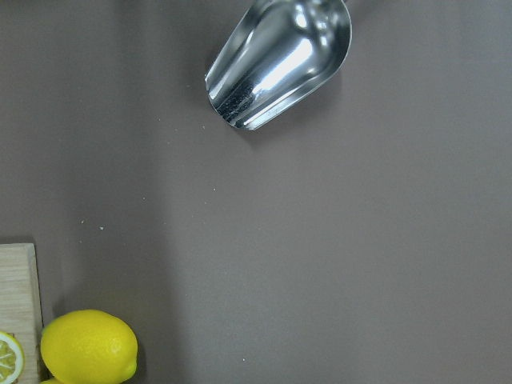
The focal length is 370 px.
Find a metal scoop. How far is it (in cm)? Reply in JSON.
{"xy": [279, 61], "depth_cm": 34.3}
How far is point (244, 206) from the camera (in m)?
0.375
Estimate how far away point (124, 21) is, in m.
0.358
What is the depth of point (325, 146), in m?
0.376
